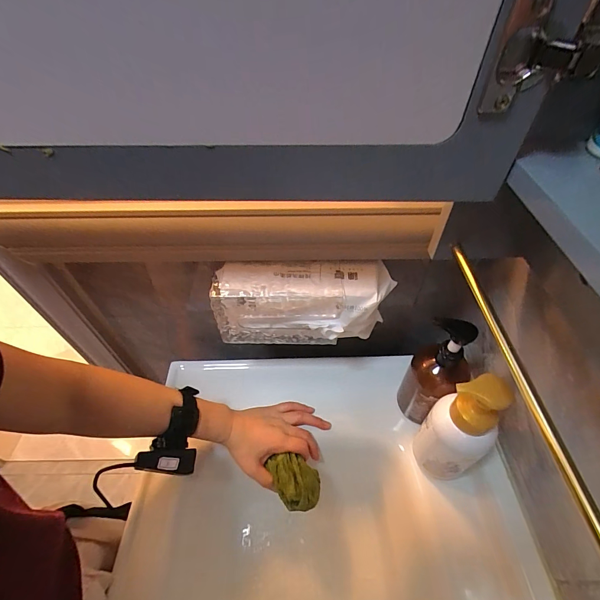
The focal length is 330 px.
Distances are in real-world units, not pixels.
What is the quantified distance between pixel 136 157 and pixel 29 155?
86 millimetres

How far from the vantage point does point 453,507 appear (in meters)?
0.453

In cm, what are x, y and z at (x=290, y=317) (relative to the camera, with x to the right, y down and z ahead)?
(-1.2, 2.4, 44.5)

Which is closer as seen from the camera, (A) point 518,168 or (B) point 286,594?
(A) point 518,168

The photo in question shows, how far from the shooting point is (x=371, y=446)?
519 mm

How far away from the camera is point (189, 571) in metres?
0.539

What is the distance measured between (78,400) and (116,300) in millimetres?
261

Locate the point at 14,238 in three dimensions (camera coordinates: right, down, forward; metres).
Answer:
(-0.372, -0.080, 0.429)

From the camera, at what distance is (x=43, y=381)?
0.315 metres

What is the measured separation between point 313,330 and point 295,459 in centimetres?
18.6

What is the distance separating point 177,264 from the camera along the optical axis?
0.493 metres

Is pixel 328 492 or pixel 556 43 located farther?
pixel 328 492

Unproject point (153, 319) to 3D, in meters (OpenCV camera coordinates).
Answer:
(-0.269, 0.035, 0.605)

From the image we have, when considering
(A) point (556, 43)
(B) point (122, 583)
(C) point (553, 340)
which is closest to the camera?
(A) point (556, 43)

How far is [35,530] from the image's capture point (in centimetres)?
27.4

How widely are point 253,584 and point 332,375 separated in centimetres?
34.7

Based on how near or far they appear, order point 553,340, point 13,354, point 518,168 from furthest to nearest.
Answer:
point 553,340, point 13,354, point 518,168

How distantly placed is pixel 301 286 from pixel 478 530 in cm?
39.3

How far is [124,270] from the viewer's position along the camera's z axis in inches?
19.96

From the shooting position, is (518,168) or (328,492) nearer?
(518,168)

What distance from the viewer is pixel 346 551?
0.501 m

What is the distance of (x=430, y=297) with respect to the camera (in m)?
0.586

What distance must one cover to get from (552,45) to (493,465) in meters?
0.454
